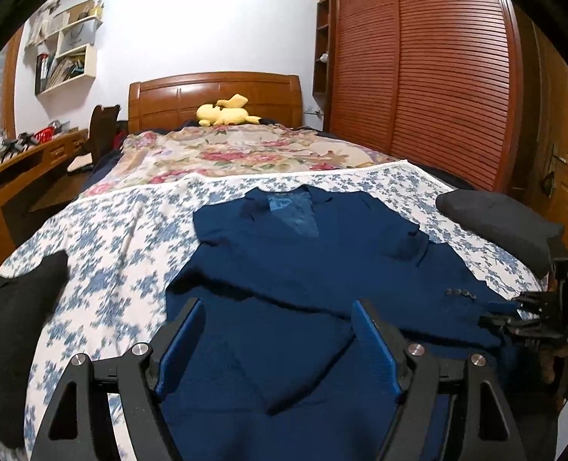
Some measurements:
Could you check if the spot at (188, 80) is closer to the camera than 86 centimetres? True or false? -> False.
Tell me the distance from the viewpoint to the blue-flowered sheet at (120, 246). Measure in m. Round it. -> 0.36
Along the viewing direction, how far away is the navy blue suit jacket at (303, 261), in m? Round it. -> 0.35
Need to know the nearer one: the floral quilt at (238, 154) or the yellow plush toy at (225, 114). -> floral quilt
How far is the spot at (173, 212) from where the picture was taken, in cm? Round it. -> 49
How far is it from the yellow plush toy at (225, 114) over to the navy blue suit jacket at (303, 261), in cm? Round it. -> 151
